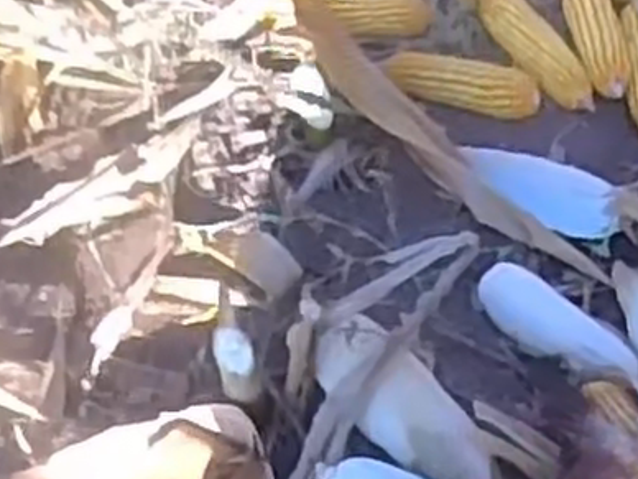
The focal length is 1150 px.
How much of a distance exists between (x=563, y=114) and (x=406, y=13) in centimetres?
21.1

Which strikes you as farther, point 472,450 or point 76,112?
point 76,112

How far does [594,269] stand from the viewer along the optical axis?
3.443ft

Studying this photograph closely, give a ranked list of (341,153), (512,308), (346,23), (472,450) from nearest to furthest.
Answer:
(472,450) < (512,308) < (341,153) < (346,23)

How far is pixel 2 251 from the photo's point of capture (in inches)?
44.54

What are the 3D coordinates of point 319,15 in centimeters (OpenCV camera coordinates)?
(0.3, -23.8, 127.5)

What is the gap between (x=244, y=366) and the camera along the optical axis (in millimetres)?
896

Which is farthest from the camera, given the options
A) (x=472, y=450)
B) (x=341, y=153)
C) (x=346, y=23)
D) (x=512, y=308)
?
(x=346, y=23)

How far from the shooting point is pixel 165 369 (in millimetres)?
1029

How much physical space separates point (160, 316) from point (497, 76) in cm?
44.1

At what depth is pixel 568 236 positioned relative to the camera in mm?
1065

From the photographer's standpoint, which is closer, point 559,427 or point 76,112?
point 559,427

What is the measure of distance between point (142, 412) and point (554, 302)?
37.2 centimetres

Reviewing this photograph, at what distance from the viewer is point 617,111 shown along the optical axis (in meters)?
1.19

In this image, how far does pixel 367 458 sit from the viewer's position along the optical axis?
34.70 inches

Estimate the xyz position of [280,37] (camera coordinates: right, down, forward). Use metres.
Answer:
(-0.040, -0.220, 1.307)

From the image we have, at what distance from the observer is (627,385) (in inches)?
35.90

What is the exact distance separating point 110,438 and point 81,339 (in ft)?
0.50

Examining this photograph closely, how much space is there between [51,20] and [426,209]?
0.49 m

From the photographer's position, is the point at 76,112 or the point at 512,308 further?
the point at 76,112

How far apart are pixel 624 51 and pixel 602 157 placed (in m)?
0.13

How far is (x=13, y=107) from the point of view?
128.1cm

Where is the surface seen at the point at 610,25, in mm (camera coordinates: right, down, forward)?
(318, -232, 1262)
